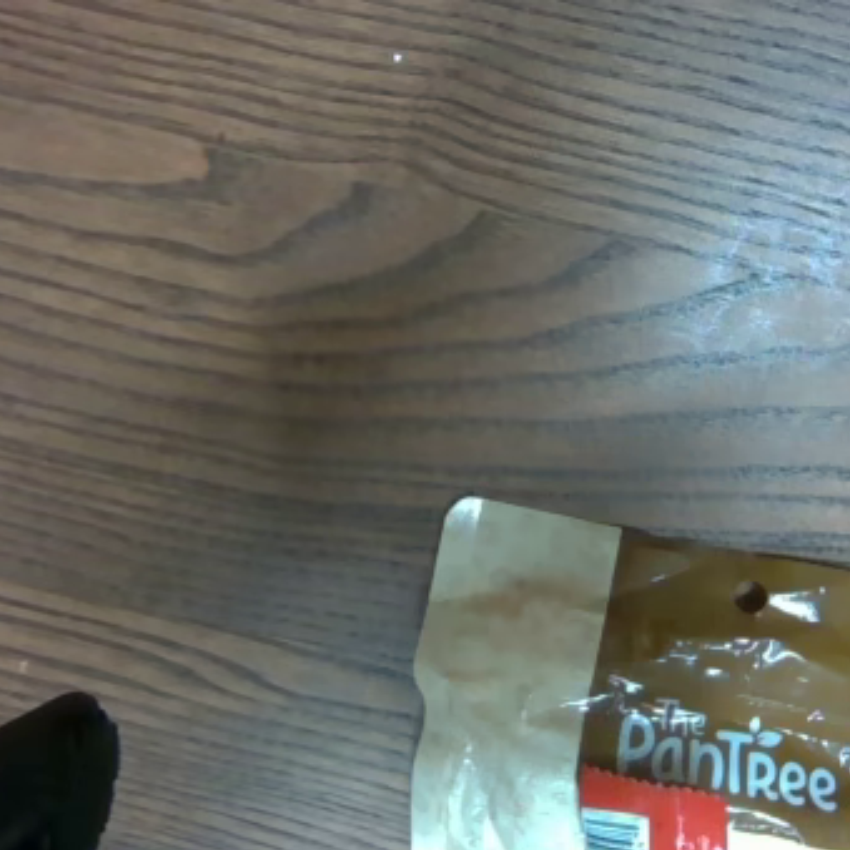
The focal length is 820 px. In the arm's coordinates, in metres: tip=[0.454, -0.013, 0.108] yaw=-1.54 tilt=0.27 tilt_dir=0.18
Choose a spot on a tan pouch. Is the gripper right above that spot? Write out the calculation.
Tan pouch: pixel (771, 680)
Spot straight below the gripper: (548, 507)
Gap right in the picture ≈ 0.055 m
Gap up in the picture ≈ -0.038 m
Picture right, in the arm's axes = (cos(yaw), sin(yaw)) = (cos(-1.54), sin(-1.54)) = (0.031, -1.000)
Picture up, in the arm's axes = (-sin(yaw), cos(yaw)) = (1.000, 0.031)
Move = gap right × picture right + gap up × picture up = 0.055 × (0.031, -1.000) + (-0.038) × (1.000, 0.031) = (-0.036, -0.056) m
New position = tip + move = (0.454, -0.013) + (-0.036, -0.056) = (0.418, -0.069) m
Length of the move = √((-0.036)² + (-0.056)²) = 0.067 m
Lined up (within 0.02 m)? 0.067 ≥ 0.02, so no
